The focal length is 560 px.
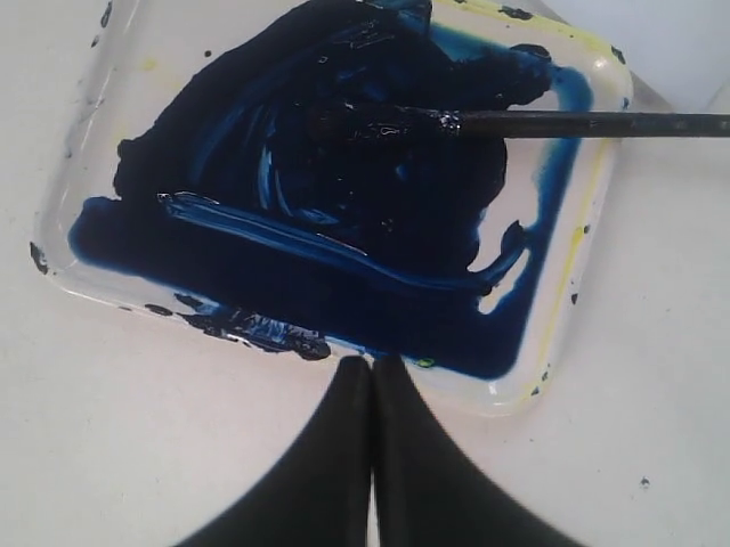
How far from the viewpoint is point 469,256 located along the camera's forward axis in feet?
0.933

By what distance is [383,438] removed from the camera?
0.288 feet

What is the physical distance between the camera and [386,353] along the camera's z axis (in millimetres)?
280

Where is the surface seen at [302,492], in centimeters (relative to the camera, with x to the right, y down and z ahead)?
(-0.8, 3.0, 7.0)

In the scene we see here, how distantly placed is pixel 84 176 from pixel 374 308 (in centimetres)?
15.8

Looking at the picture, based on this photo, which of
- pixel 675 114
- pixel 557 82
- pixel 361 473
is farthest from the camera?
pixel 557 82

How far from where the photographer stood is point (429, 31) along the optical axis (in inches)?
11.38

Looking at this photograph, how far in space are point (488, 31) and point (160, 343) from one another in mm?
229

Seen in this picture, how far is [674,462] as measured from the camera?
0.280 meters

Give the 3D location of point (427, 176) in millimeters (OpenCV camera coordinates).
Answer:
(32, -37, 285)

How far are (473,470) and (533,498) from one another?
0.234 metres

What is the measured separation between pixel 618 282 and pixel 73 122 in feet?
0.922

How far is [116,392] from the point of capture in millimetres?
279

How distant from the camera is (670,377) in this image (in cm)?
28.2

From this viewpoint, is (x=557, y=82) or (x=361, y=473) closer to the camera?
(x=361, y=473)

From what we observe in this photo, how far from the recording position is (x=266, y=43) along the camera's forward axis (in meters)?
0.287

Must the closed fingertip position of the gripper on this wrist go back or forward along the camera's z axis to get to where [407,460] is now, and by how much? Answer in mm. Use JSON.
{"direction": "back", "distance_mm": 42}

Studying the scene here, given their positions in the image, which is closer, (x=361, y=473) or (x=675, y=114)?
(x=361, y=473)

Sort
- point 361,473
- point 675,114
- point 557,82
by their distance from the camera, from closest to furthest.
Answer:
point 361,473, point 675,114, point 557,82

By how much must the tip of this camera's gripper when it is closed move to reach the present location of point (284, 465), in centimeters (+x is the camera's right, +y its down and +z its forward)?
(-1.3, -0.2, -4.2)

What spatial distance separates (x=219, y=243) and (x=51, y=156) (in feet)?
0.310

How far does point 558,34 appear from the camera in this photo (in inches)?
11.23

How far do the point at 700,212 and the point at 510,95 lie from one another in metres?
0.113

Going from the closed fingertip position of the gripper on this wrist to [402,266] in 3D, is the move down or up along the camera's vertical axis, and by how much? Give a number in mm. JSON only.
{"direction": "up", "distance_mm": 23}

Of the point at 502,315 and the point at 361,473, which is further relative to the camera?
the point at 502,315

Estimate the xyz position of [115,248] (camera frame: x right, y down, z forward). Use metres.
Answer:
(-0.123, 0.000, 0.280)

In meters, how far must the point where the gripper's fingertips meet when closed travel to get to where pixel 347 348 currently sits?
0.160
